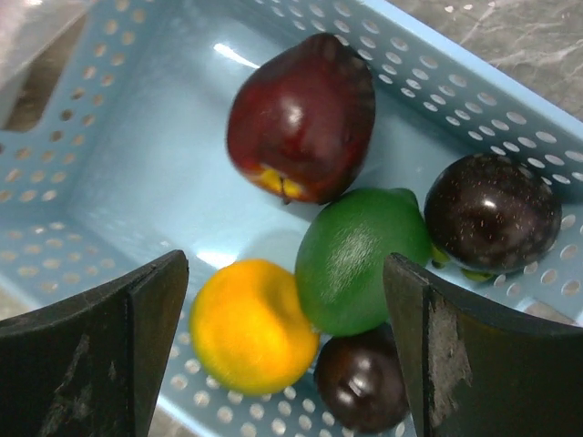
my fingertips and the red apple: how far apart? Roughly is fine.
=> About 0.07 m.
